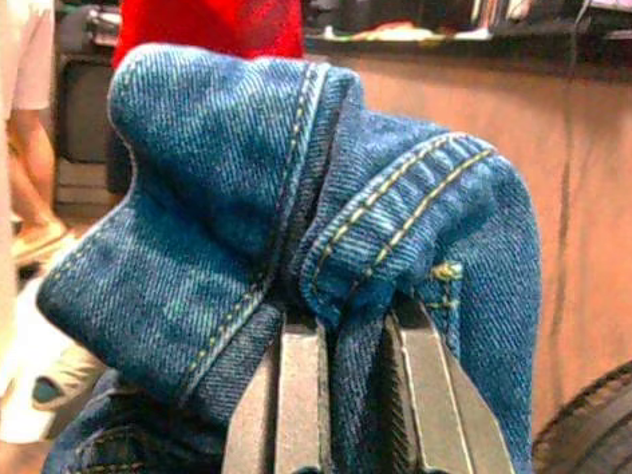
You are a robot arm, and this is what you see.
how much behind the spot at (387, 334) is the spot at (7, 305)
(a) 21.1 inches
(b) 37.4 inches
(b) 37.4 inches

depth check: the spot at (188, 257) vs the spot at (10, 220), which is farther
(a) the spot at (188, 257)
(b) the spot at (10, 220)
(b) the spot at (10, 220)

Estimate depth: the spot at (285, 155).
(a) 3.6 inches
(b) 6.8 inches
(a) 3.6 inches

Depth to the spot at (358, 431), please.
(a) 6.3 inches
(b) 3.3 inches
(b) 3.3 inches

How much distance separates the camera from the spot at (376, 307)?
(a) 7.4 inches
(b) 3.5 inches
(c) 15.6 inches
(b) 3.5 inches

